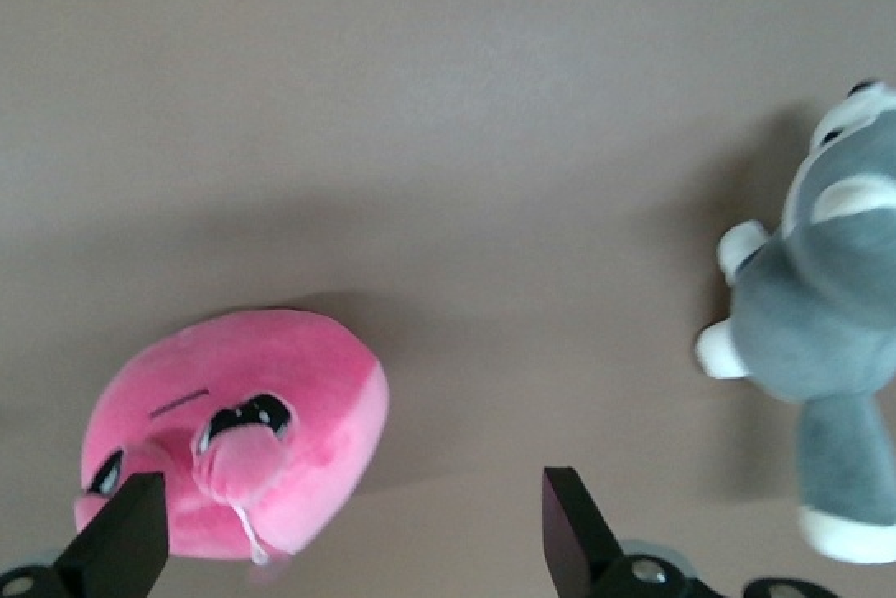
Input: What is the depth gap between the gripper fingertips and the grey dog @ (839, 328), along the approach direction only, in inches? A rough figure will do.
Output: About 8in
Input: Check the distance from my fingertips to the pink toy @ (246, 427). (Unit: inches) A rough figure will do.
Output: About 5in
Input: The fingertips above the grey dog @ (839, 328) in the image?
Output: No
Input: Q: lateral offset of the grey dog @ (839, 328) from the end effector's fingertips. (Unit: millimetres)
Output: Right by 265mm
